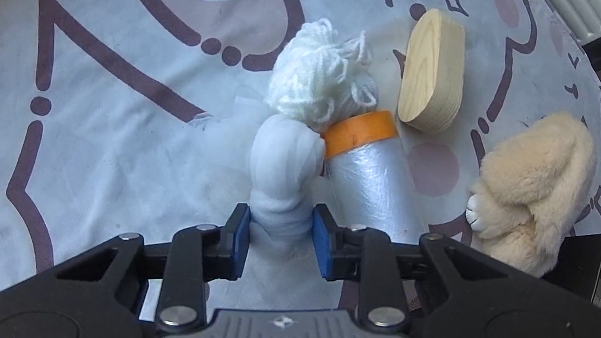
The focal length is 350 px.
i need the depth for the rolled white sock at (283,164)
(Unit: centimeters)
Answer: Around 13.5 cm
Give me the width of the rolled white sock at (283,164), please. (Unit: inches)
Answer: Around 1.0 in
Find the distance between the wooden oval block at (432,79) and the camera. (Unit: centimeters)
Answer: Around 20.8 cm
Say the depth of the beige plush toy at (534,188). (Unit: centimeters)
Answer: Around 19.2 cm
